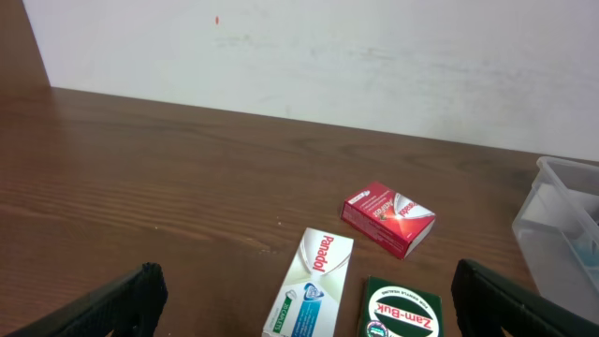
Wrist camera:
Q: Work out how the tool tip must move in its own frame to touch the small dark green cardboard box near x=400, y=308. (in inches)
A: 3.2 to the right / 5.5 down / 4.1 forward
Q: For the white Panadol box near x=302, y=317, give the up-or-down offset from the gripper's boresight in the wrist image. (in inches)
A: 5.2 down
Q: Does the red Panadol box near x=379, y=211 appear on the left or right relative to the tool tip?
A: right
Q: Along the gripper's pointing direction, would the container near x=556, y=228 lie beyond a 4 inches advance? Return a boolean.
A: true
Q: what's the forward distance to the white Panadol box near x=302, y=317 from the fingertips along the gripper's axis
(in inches)
A: 3.4
